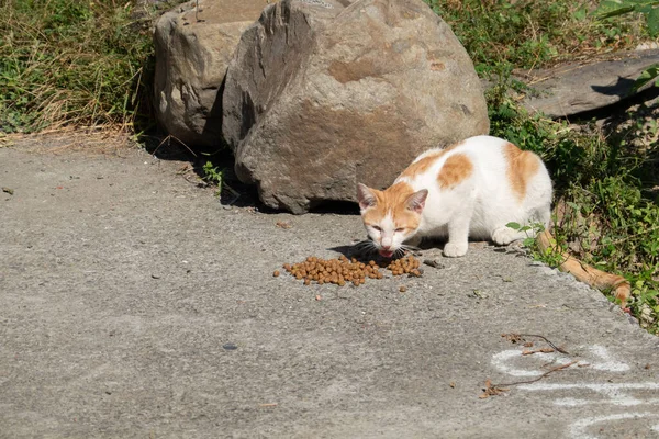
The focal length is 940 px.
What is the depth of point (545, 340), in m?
4.904
